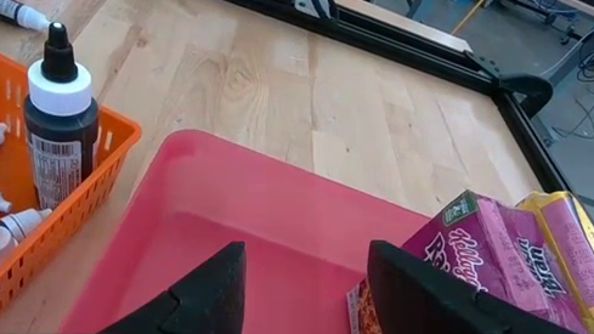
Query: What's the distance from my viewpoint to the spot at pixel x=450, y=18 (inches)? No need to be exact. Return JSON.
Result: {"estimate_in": 137}
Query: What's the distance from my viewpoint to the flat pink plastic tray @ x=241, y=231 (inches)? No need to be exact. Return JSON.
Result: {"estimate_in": 11}
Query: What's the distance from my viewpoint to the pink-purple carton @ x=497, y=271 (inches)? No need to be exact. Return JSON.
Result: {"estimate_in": 7}
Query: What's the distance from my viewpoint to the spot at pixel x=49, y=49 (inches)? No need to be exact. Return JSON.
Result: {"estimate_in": 7}
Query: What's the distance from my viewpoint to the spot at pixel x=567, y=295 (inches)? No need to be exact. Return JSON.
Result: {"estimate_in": 7}
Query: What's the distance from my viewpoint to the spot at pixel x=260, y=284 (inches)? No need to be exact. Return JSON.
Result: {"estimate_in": 10}
